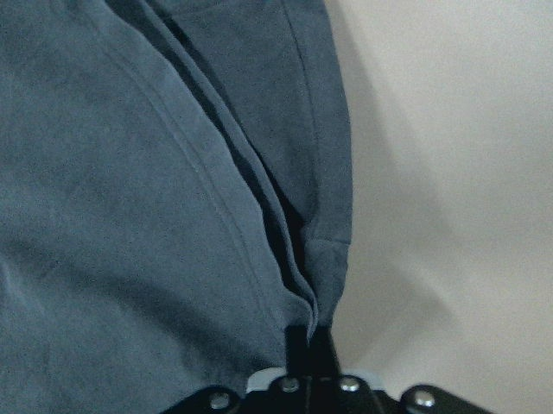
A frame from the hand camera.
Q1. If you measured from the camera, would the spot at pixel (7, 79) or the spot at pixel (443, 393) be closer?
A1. The spot at pixel (443, 393).

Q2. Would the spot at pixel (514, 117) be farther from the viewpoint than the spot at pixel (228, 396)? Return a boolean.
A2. True

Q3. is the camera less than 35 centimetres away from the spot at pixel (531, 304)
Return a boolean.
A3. True

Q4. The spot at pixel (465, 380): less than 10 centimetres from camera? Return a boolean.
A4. False

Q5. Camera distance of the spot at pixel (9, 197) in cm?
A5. 18 centimetres.

